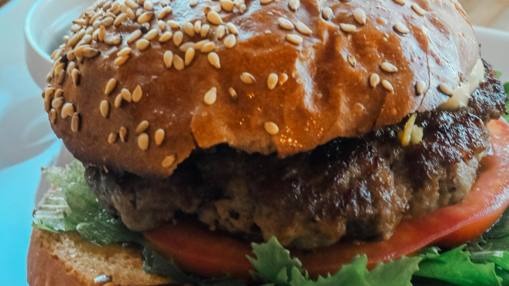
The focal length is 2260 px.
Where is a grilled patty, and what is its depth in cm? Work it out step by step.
Location: (318, 181)
Opposite edges: (109, 209), (489, 153)
Size in pixels = √((489 − 109)² + (209 − 153)²) = 384 px
True size ≈ 8.5 cm
Depth = focal length × true size / size in pixels = 2260 × 8.5 / 384 = 50.0 cm
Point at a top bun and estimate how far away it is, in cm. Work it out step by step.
Location: (257, 50)
Opposite edges: (47, 85), (466, 19)
Size in pixels = √((466 − 47)² + (85 − 19)²) = 424 px
True size ≈ 9.6 cm
Depth = focal length × true size / size in pixels = 2260 × 9.6 / 424 = 51.2 cm
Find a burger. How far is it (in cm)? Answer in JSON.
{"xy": [285, 188], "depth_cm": 50.0}
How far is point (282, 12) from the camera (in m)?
0.517
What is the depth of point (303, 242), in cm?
50.0
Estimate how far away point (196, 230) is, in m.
0.509
